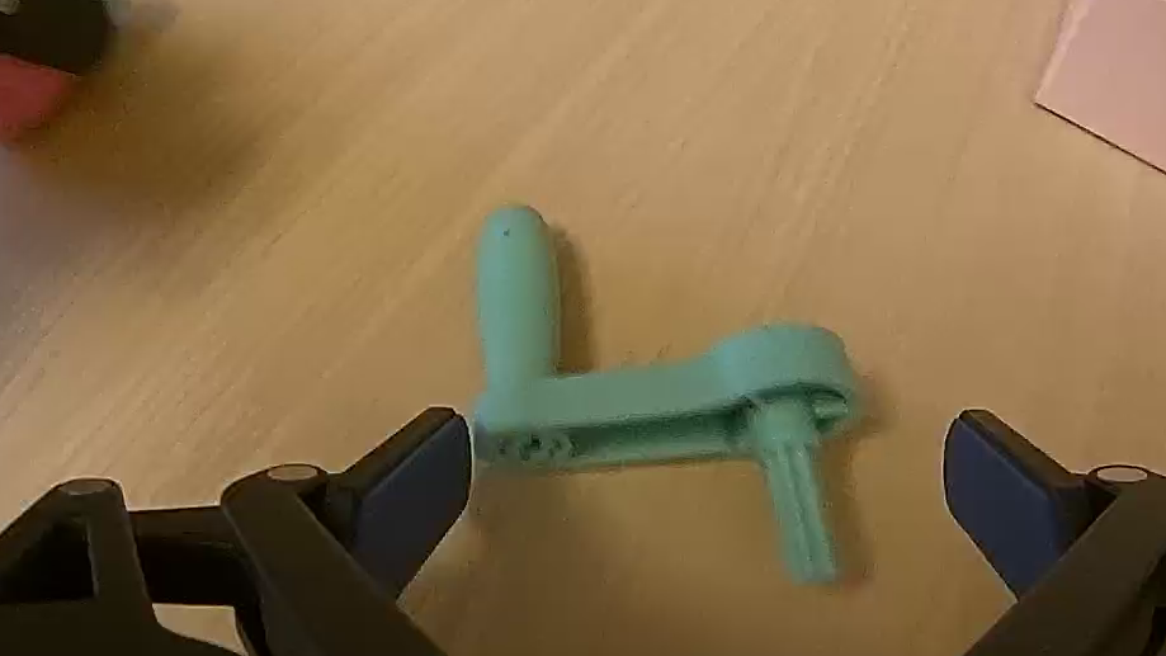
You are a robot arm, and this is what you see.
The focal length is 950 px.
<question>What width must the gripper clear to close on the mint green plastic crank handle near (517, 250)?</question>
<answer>1.6 cm.</answer>
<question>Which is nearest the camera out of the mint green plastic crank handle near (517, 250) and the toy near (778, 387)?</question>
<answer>The toy.</answer>
